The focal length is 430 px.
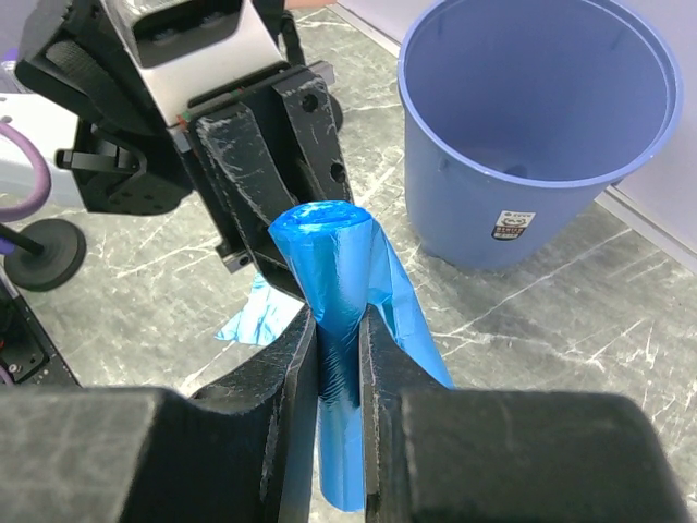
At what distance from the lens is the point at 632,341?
1.813 ft

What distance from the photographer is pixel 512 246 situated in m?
0.475

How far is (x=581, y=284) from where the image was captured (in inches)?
22.99

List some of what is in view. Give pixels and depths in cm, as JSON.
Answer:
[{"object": "trash bin", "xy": [534, 131], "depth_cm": 56.1}]

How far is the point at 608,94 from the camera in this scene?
444mm

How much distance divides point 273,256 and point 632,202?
0.612 meters

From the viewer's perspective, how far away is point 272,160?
181mm

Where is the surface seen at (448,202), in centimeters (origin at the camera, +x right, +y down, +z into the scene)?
(9.1, -5.7, 42.5)

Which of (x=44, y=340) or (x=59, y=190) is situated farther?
(x=44, y=340)

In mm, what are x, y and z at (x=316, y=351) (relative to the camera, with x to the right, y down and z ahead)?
(-11, 26, 120)

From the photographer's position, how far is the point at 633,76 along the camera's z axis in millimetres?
411

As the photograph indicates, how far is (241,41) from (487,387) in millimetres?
491

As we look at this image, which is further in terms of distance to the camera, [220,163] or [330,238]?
[220,163]

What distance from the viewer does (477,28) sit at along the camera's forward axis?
0.455 metres

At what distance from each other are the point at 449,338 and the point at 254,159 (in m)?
0.446

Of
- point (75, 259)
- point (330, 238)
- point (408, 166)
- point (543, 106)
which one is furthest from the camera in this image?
point (75, 259)

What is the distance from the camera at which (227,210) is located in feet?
0.679

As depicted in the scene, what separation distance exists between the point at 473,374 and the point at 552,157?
0.302 metres
